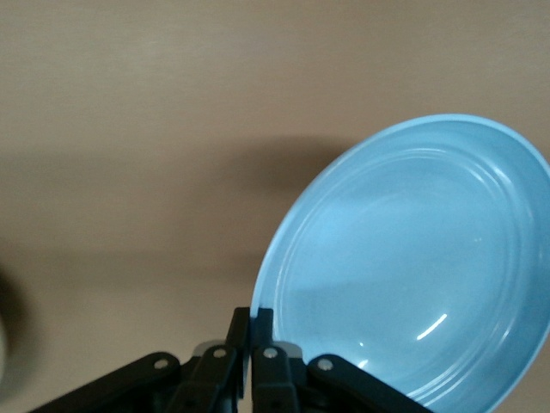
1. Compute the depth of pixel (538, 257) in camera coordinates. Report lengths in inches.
7.1 inches.
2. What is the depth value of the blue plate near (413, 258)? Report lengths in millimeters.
177 millimeters.
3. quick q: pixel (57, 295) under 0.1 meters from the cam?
No.
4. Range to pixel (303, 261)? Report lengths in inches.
6.5 inches.
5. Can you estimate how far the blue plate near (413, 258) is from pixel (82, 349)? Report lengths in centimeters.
29.8 centimeters.
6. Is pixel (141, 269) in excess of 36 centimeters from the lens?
No.
